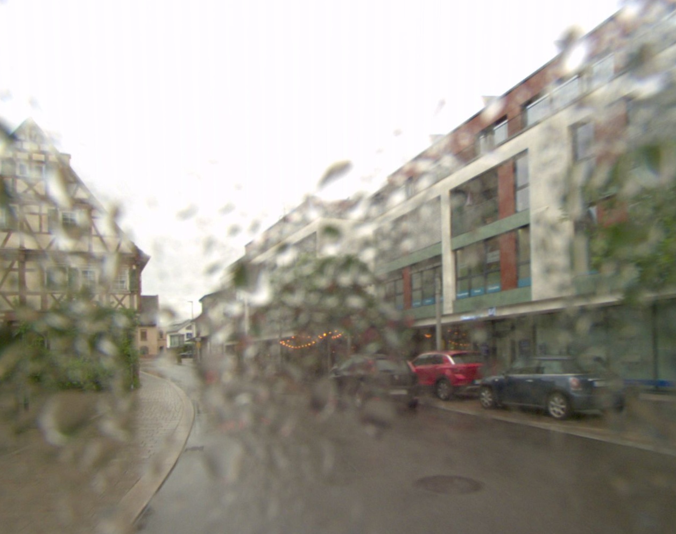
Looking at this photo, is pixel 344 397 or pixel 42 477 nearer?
pixel 42 477

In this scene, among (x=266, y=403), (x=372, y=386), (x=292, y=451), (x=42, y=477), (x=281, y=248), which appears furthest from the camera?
(x=281, y=248)

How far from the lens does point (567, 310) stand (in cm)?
1756

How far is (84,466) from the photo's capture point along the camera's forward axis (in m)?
6.94

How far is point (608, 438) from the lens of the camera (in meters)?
9.59

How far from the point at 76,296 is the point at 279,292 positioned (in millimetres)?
9136

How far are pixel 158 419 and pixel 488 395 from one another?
8.54m

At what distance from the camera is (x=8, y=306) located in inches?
949

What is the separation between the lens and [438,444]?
8.18 meters

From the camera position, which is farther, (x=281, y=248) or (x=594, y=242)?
(x=281, y=248)

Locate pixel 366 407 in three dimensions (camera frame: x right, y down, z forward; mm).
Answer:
(841, 4094, 13828)

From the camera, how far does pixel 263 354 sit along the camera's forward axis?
4409 centimetres

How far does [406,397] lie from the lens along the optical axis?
11.5 m

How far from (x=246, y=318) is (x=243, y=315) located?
1.70 meters

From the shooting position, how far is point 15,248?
24608mm

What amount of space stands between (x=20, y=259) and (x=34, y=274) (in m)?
0.88

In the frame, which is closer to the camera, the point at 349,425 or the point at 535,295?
the point at 349,425

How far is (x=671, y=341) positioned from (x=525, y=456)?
442 inches

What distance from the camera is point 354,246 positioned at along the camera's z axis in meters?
30.9

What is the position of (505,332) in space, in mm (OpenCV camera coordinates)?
(7571, 3011, 22055)

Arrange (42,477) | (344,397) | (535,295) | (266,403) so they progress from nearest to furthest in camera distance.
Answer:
(42,477) < (344,397) < (266,403) < (535,295)

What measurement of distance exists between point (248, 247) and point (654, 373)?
39.9 m

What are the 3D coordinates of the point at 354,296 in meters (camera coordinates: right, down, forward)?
(0.81, 1.49, 24.20)
